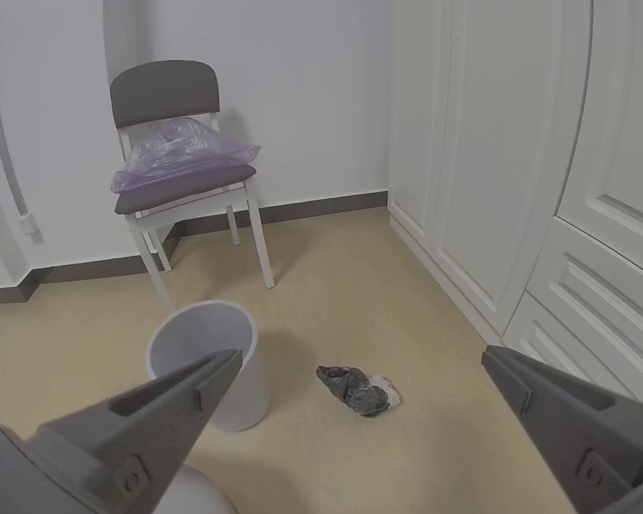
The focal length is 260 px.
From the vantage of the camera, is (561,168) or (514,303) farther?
(514,303)

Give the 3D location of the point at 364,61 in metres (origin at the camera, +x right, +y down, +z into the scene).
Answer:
(0.174, -0.874, 0.972)

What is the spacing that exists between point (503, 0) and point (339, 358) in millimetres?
935

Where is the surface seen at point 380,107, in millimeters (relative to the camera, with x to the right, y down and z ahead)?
(270, -711, 1106)

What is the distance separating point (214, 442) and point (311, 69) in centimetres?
131.9

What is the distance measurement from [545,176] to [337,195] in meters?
1.05

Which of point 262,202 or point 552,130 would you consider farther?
point 262,202

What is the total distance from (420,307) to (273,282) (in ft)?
1.69

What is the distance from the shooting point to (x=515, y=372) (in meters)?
0.07

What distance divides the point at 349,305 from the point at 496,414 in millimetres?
531

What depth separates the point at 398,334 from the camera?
2.421ft

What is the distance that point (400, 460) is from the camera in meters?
0.47

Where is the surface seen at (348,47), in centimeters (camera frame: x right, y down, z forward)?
(9.4, -91.2, 92.8)

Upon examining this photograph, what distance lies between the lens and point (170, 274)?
105.6cm

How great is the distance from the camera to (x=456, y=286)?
30.04 inches

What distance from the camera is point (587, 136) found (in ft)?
0.82

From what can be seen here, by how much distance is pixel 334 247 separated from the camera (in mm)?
1132

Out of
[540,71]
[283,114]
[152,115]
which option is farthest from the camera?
[283,114]

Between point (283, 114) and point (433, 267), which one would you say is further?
point (283, 114)

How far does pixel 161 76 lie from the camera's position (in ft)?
2.30

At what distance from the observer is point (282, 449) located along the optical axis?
518 millimetres

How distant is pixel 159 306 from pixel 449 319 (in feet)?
3.29

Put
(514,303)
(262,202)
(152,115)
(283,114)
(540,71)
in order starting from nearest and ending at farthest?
(540,71) < (514,303) < (152,115) < (283,114) < (262,202)
